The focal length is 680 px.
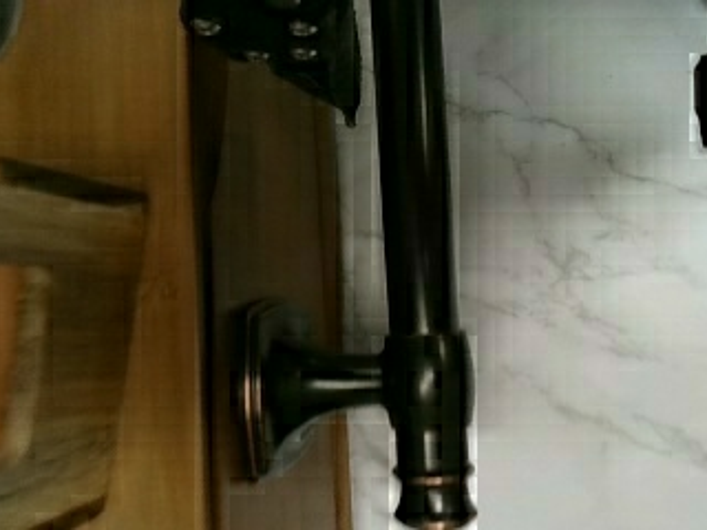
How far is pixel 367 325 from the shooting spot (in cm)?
28.9

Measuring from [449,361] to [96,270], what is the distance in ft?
0.32

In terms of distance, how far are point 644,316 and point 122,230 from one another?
0.20 m

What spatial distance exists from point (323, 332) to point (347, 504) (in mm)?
73

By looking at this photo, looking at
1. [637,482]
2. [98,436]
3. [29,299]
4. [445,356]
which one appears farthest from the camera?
[637,482]

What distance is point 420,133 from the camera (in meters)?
0.20

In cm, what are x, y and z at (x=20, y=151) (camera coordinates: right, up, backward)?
(-8.7, 3.0, -18.4)

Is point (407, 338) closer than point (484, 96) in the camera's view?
Yes

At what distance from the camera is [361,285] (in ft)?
0.95

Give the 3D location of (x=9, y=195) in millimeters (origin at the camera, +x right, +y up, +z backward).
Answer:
(-63, 13, -129)

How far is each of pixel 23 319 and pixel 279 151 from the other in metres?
0.11

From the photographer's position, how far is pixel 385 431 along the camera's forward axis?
11.16 inches

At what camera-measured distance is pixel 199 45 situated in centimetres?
17.8

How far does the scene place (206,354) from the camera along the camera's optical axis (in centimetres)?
17.3

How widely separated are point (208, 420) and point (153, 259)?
0.04m

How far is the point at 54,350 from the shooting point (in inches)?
5.81

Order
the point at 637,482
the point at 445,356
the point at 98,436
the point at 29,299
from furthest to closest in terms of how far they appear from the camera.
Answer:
1. the point at 637,482
2. the point at 445,356
3. the point at 98,436
4. the point at 29,299

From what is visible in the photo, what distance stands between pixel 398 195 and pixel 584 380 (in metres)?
0.12

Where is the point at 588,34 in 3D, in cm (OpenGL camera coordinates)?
(9.4, 9.3, -26.8)

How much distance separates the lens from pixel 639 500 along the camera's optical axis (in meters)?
0.26

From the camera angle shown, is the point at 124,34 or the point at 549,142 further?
the point at 549,142

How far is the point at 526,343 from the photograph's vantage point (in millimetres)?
272

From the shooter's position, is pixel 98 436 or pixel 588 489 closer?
pixel 98 436
